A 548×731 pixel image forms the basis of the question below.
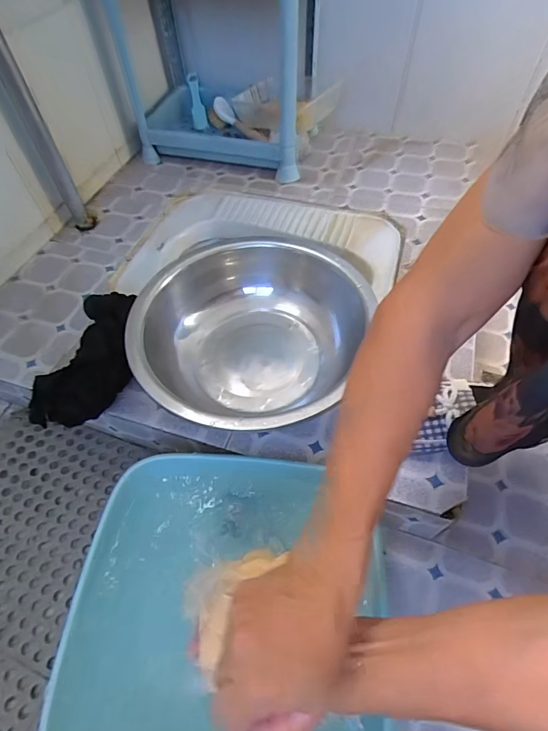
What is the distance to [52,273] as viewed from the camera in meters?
0.75

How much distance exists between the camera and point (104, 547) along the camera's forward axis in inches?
18.20

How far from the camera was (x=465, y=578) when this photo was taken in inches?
20.58

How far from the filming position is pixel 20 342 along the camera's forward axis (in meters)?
0.65

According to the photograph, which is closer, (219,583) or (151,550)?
(219,583)

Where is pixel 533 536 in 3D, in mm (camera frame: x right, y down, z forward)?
(363, 238, 552)

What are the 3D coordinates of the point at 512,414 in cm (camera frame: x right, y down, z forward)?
(16.6, 3.4, 27.6)

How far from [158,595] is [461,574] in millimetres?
389

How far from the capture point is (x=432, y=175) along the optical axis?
87.2cm

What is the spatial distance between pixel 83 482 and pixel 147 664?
0.927ft

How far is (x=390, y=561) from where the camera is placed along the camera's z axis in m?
0.53

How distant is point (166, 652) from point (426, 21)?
1133 mm

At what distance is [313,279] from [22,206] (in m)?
0.59

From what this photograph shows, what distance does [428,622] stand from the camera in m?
0.29

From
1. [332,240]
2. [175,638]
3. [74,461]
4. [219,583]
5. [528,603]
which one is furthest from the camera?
[332,240]

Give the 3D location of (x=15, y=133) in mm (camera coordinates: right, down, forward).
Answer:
(-447, -400, 683)

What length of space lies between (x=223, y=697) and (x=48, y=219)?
0.86 metres

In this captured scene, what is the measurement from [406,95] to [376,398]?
34.88 inches

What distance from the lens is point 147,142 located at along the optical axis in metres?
0.92

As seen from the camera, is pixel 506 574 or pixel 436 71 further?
pixel 436 71

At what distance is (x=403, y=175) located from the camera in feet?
2.90

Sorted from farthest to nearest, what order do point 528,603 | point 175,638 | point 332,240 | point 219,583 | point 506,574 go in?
point 332,240 → point 506,574 → point 175,638 → point 219,583 → point 528,603
